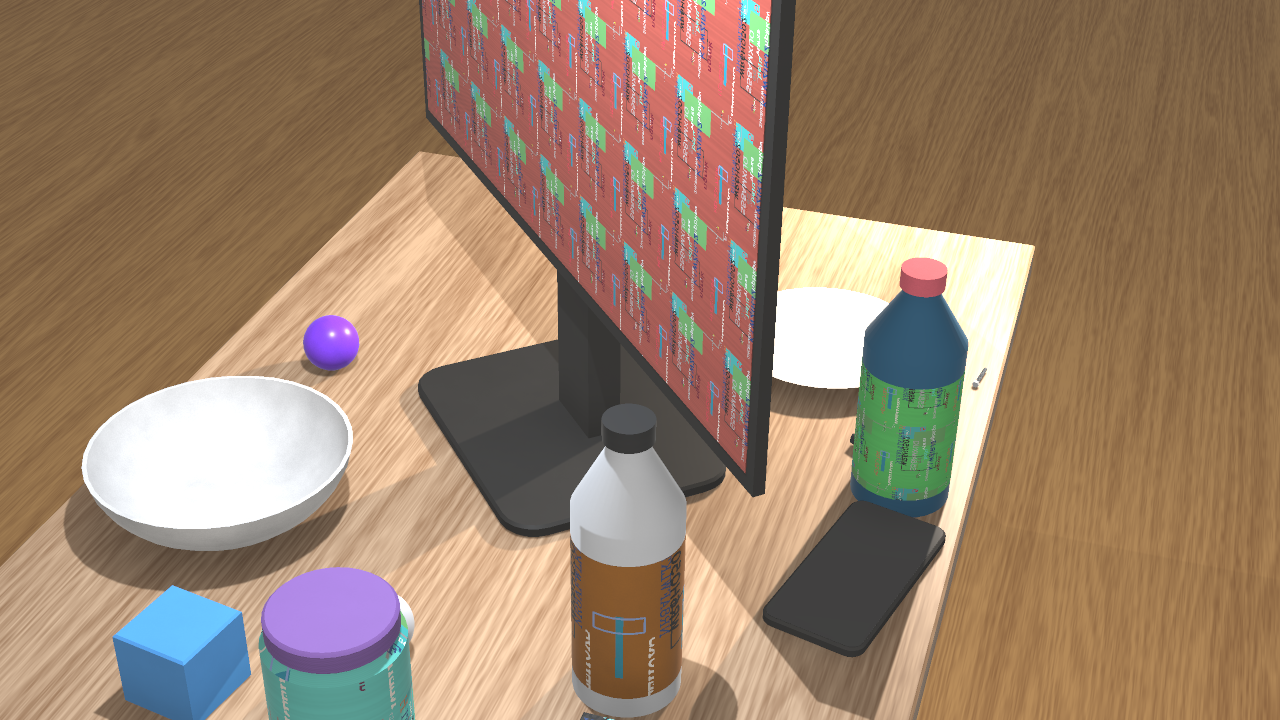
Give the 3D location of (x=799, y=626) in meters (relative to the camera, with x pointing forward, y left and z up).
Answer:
(1.061, -0.100, -0.167)

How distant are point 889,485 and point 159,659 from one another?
0.490 metres

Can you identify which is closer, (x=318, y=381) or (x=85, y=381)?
(x=318, y=381)

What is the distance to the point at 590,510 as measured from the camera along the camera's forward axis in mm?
940

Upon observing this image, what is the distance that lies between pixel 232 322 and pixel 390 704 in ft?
7.737

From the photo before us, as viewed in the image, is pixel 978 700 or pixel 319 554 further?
pixel 978 700

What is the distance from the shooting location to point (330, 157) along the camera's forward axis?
379.1 cm

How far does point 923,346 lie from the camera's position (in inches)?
43.45

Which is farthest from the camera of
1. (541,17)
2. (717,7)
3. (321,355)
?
(321,355)

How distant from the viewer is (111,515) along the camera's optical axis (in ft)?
3.582

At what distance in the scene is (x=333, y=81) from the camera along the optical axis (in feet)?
13.622

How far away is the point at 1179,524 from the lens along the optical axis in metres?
2.695

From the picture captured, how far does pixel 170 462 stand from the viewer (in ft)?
3.923

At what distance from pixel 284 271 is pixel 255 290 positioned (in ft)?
0.286

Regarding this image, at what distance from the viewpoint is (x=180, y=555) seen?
3.697 feet

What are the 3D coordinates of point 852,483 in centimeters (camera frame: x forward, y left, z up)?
(119.1, -14.9, -8.7)

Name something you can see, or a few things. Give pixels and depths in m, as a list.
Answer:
- cube [182, 655]: 0.968 m
- phone [854, 578]: 1.102 m

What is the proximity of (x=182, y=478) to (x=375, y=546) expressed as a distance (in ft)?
0.522
